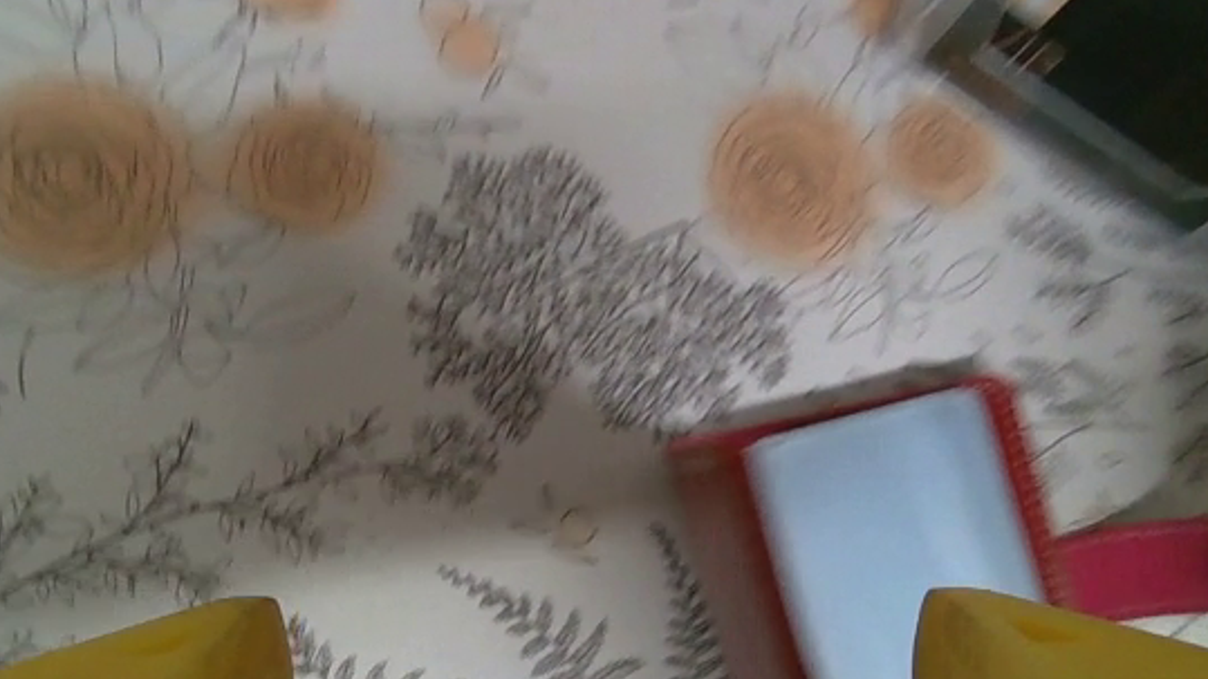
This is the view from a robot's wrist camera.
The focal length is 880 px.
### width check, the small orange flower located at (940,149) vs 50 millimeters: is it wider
no

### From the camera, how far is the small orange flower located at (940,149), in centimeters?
21.2 centimeters

